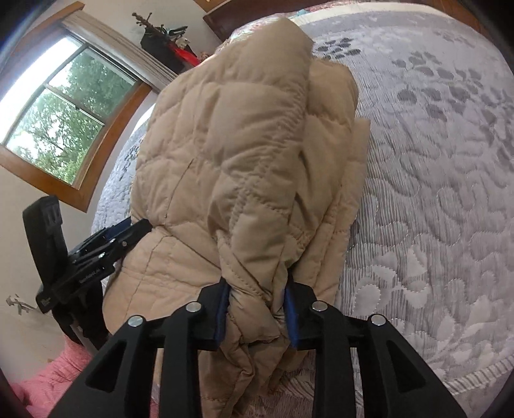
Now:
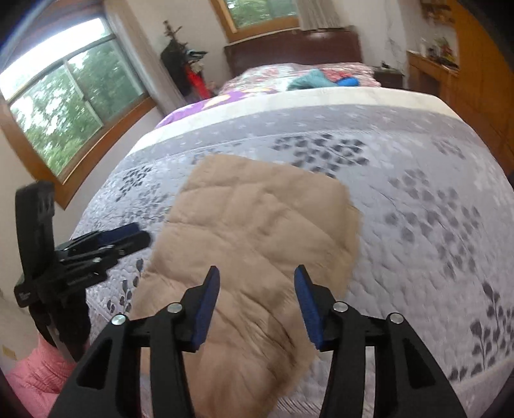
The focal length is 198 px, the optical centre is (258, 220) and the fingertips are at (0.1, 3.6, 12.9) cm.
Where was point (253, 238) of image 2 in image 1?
[198, 142]
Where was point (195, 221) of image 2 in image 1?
[151, 154]
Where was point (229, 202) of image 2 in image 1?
[177, 117]
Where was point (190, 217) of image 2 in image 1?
[147, 153]
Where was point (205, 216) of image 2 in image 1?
[158, 144]
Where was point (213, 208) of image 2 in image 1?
[164, 131]
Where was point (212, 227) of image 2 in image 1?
[164, 152]
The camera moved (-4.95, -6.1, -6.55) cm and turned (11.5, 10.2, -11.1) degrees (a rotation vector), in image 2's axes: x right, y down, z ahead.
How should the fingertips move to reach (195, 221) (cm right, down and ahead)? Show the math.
Same point in image 1: (151, 154)
Lens distortion: too large to triangulate
Depth ≈ 25.4 cm
Right of the camera ≈ -8.3 cm
Down from the camera ≈ 0.2 cm
Offset = (right, down, depth) - fingertips = (-8.3, 0.2, 25.4) - (0.1, 3.6, 12.9) = (-8.4, -3.4, 12.5) cm
Between the fingers? no
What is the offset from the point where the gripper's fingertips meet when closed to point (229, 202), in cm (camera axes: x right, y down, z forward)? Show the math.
Same point in image 1: (177, 117)
Lens distortion: too large to triangulate
Depth ≈ 24.9 cm
Right of the camera = (x - centre x) · depth / focal length = (229 - 258) · 24.9 / 198 = -3.6 cm
Down from the camera = (y - centre y) · depth / focal length = (202 - 220) · 24.9 / 198 = -2.3 cm
Offset = (right, down, depth) - fingertips = (-3.6, -2.3, 24.9) - (0.1, 3.6, 12.9) = (-3.7, -5.9, 12.0) cm
Between the fingers? no
